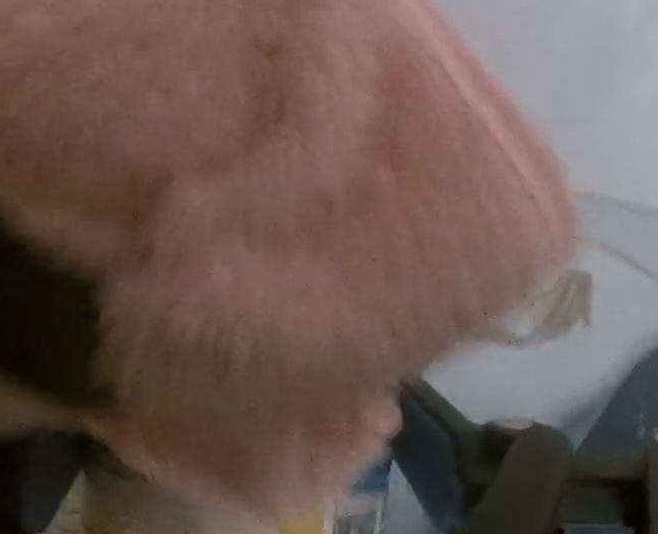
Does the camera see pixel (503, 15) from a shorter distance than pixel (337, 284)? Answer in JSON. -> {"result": false}
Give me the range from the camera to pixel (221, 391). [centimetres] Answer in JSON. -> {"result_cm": 9.0}
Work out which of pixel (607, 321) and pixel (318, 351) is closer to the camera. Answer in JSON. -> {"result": "pixel (318, 351)"}
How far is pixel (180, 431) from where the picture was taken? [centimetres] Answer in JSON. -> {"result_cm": 9.2}
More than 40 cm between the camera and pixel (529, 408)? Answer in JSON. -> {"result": false}
